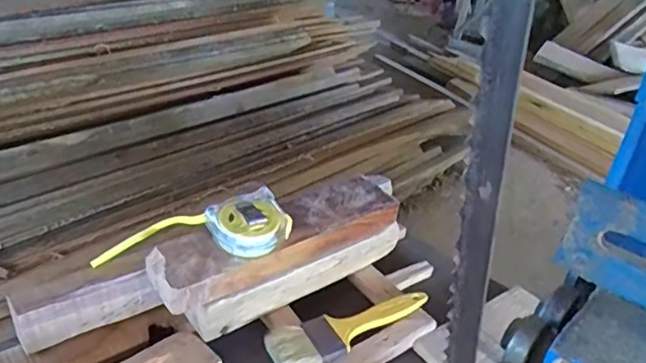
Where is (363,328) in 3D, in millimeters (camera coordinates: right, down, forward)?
(39, 143, 544)

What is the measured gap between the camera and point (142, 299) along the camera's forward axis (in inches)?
21.27

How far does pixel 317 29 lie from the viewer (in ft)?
6.816

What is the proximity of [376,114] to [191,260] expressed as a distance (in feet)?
5.079

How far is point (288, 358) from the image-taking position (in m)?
0.500

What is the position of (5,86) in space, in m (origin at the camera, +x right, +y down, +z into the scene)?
(-0.706, -0.211, 1.252)

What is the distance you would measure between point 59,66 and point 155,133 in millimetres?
293

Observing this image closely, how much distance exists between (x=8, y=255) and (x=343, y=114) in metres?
1.074

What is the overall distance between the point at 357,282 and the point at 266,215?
0.508ft

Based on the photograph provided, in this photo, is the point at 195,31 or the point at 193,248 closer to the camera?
the point at 193,248

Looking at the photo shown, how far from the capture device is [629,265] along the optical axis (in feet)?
0.904

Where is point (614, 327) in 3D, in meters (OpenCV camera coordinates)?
(0.134, 0.067, 0.259)

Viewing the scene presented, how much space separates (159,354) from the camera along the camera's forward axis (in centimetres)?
49.5

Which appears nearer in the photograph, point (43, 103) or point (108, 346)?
point (108, 346)

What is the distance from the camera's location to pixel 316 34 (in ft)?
6.884

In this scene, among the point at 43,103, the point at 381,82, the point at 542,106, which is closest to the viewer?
the point at 43,103

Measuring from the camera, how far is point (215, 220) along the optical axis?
506 mm

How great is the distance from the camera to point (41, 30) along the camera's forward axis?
1.339 metres

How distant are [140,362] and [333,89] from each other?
1.430 meters

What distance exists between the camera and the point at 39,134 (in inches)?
53.73

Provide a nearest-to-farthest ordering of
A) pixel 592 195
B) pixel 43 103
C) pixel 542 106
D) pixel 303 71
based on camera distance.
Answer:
pixel 592 195
pixel 43 103
pixel 303 71
pixel 542 106

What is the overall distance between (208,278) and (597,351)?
0.316 metres

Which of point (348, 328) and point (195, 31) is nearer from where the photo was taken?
point (348, 328)
